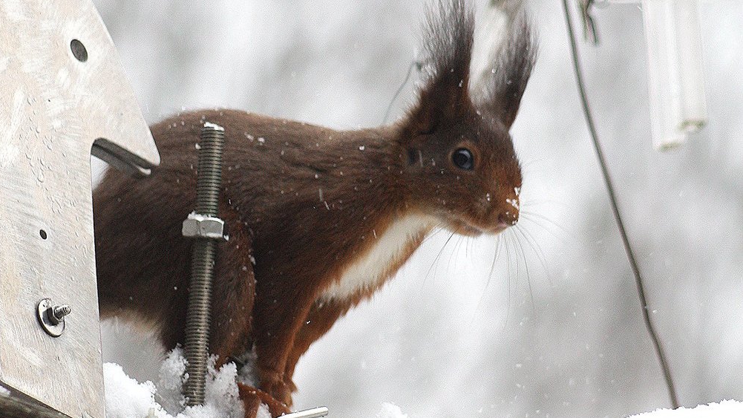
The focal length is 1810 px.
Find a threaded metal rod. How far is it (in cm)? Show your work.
Position in the image: (202, 263)
Opposite edges: (192, 402), (211, 124)
Size in pixels = sqrt((211 - 192)^2 + (402 - 124)^2) = 279 px
True size: about 11.8 cm
Distance from the camera = focal length * true size / size in pixels = 1810 * 11.8 / 279 = 76.6 cm
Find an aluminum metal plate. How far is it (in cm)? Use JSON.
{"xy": [42, 165], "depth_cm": 70.1}
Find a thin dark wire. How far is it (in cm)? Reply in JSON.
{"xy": [605, 168], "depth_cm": 97.7}
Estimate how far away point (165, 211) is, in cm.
79.8
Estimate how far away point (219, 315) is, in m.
0.77
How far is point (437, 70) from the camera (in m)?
0.83
